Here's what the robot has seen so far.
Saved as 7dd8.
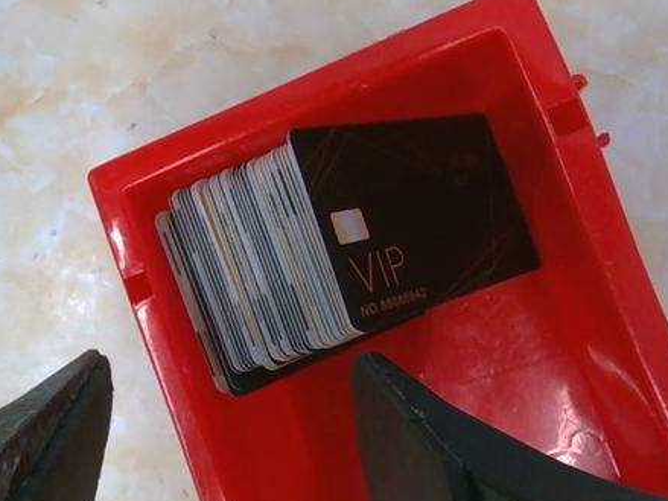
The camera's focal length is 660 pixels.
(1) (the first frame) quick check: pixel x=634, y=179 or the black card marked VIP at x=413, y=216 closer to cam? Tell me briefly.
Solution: The black card marked VIP at x=413, y=216, it seems.
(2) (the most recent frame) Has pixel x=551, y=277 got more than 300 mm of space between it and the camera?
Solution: no
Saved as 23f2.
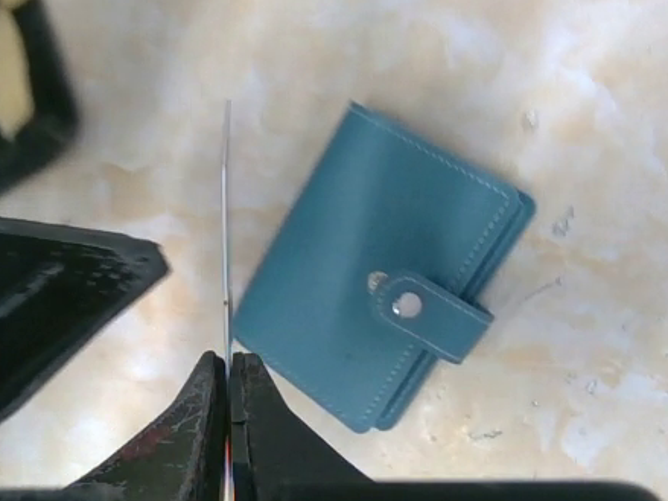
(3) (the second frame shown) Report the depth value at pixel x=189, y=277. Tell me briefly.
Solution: 295 mm, roughly.
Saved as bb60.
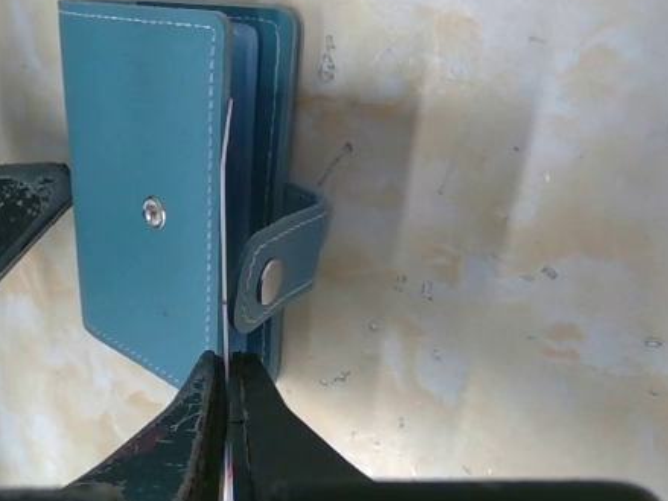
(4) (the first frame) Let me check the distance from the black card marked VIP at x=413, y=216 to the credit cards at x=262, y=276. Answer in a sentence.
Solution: My estimate is 45 mm.
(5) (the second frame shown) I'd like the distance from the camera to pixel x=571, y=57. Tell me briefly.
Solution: 242 mm, roughly.
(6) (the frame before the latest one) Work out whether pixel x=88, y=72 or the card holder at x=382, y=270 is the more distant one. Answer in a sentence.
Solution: Pixel x=88, y=72, it's more distant.
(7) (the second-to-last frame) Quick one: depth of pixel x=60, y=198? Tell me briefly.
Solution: Depth: 321 mm.
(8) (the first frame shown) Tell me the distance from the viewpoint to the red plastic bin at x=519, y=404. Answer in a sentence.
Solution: The red plastic bin at x=519, y=404 sits about 230 mm away.
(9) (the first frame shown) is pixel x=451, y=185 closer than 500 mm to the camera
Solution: yes
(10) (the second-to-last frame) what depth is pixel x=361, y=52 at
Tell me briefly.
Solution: Roughly 267 mm.
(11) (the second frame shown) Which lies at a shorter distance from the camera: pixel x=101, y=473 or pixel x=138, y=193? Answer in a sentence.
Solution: It looks like pixel x=101, y=473 is nearer.
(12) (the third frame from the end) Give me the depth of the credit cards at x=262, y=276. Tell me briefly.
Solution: 175 mm.
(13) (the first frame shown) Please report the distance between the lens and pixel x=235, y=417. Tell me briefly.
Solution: Around 181 mm.
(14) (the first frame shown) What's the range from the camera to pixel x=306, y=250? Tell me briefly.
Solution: Looks like 174 mm.
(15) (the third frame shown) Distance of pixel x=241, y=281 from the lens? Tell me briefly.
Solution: Looks like 146 mm.
